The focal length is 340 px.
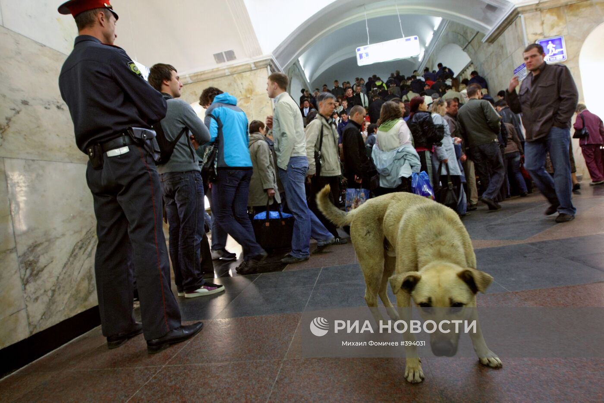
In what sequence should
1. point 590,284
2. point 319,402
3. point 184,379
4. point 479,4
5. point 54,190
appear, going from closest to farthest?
point 319,402 → point 184,379 → point 590,284 → point 54,190 → point 479,4

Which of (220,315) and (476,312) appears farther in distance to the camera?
(220,315)

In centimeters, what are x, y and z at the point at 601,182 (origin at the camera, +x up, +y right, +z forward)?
(44, 694, 788)

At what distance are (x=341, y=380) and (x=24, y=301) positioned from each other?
2.39 meters

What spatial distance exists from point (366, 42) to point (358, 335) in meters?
24.3

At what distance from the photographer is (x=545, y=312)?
84.0 inches

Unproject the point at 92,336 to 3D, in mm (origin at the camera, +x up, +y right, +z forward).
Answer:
(-1159, -1804, 2928)

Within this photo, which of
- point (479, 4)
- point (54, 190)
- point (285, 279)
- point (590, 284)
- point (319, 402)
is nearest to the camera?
point (319, 402)

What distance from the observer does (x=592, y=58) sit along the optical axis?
9.64 m

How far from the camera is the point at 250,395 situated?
1.69 m

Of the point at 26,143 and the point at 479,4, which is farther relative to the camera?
the point at 479,4

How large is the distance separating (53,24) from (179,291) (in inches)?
112

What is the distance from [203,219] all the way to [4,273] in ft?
5.30

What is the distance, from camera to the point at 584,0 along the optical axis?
9227 mm

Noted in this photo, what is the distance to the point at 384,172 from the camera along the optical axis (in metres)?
5.07

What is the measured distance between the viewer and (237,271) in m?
4.43

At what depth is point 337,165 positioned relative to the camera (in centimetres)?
529

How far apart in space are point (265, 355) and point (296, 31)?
10.9 metres

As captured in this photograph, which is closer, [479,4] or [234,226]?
[234,226]

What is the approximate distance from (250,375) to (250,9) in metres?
10.7

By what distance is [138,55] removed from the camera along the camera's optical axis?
10602 millimetres

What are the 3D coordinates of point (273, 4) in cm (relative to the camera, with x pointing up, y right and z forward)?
(620, -89, 1071)

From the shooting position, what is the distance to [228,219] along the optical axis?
4.28 m
